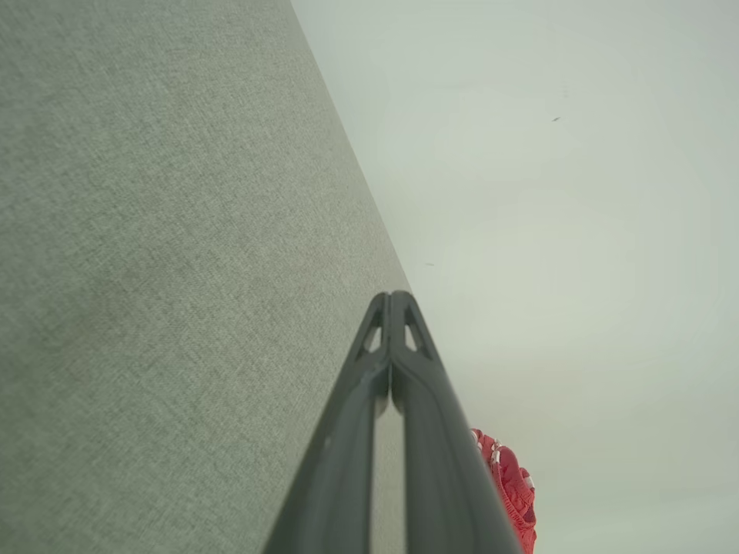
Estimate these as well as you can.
The picture puts pixel column 724, row 114 at a depth of 16 inches.
The 3D distance between pixel column 389, row 85 and pixel column 592, row 51 comes to 9 inches.
The distance from the camera to pixel column 596, row 46 is 16 inches.
Going straight from pixel column 469, row 48 to pixel column 724, row 114 covers 12 inches.
In camera coordinates, pixel column 592, row 51 has a depth of 16 inches.
As the crow flies, pixel column 596, row 46 to pixel column 710, row 276 is 14 inches.
The estimated depth of pixel column 404, row 75 from the camera is 18 inches.
Seen from the camera, pixel column 710, row 276 lies at a depth of 19 inches.
